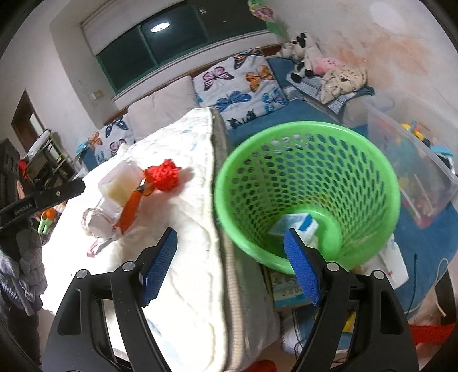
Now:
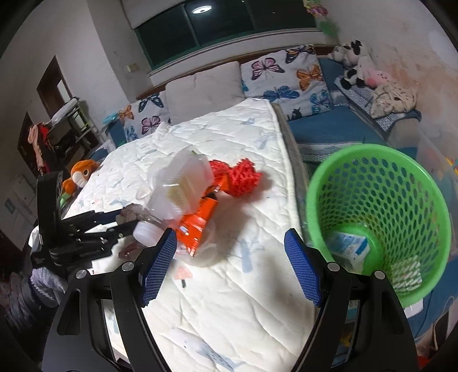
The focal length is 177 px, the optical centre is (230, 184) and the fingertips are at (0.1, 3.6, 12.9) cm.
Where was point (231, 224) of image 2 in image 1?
[160, 212]
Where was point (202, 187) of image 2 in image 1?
[133, 186]
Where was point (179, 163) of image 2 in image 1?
[115, 170]
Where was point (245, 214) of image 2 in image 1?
[171, 203]
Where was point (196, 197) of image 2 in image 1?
[128, 194]
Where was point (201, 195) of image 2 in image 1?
[132, 192]
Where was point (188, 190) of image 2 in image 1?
[121, 189]
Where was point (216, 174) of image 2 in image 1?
[147, 175]
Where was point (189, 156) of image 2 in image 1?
[124, 164]
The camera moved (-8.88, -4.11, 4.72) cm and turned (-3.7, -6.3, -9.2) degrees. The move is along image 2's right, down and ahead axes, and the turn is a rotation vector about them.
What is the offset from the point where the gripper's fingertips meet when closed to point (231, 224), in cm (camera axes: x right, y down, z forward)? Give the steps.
In image 1: (160, 212)
Lens distortion: too large to triangulate
Estimated depth ≈ 23.7 cm
Right of the camera = (x − centre x) × depth ÷ focal length = (231 − 230) × 23.7 ÷ 177 = 0.1 cm
Down from the camera = (y − centre y) × depth ÷ focal length = (224 − 184) × 23.7 ÷ 177 = 5.4 cm
From the fingertips = (right, down, depth) − fingertips = (0.1, 5.4, 23.7) − (0.1, 3.6, 12.9) = (0.0, 1.8, 10.8) cm
Is that point where the fingertips would close? no
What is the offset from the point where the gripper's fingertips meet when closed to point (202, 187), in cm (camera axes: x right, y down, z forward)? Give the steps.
In image 1: (133, 186)
Lens distortion: too large to triangulate
Estimated depth ≈ 21.4 cm
Right of the camera = (x − centre x) × depth ÷ focal length = (202 − 230) × 21.4 ÷ 177 = -3.4 cm
Down from the camera = (y − centre y) × depth ÷ focal length = (187 − 184) × 21.4 ÷ 177 = 0.4 cm
From the fingertips = (right, down, depth) − fingertips = (-3.4, 0.4, 21.4) − (0.1, 3.6, 12.9) = (-3.5, -3.2, 8.5) cm
Is that point where the fingertips would close? no
